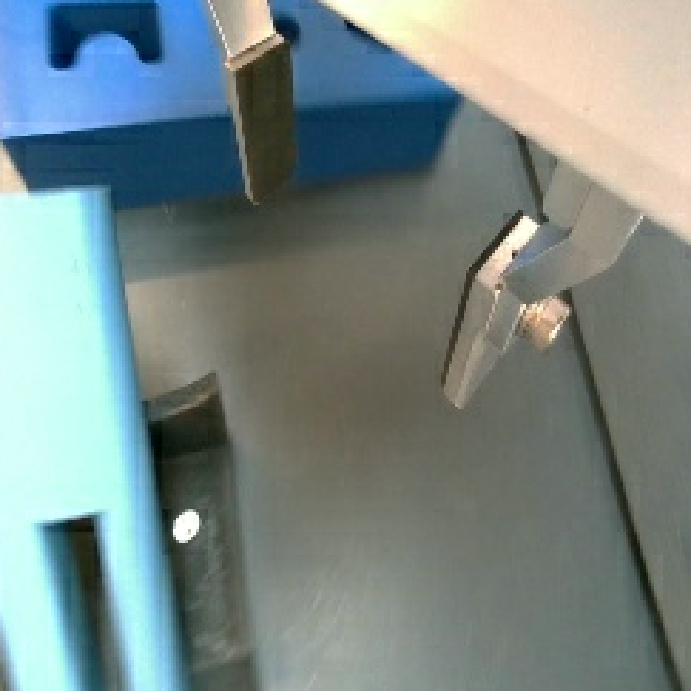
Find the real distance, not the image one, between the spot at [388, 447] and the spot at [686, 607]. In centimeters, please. 16.0
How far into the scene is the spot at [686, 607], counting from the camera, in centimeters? 22.3
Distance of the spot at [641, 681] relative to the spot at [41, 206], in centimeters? 30.1
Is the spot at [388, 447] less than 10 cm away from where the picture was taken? No
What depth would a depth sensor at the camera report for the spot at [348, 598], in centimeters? 21.0
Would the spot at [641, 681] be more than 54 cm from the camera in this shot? No
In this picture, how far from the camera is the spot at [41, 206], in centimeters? 12.0
